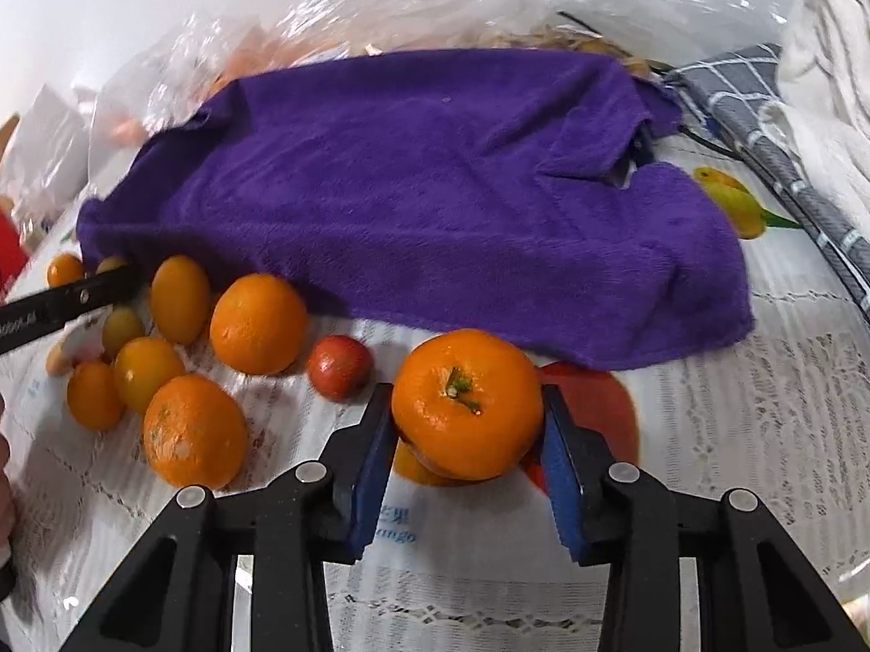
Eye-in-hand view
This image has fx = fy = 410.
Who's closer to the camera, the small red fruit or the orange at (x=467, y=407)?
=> The orange.
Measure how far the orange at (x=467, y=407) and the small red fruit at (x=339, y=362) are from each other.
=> ~5.3 centimetres.
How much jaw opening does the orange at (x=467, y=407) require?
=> ~3.8 centimetres.
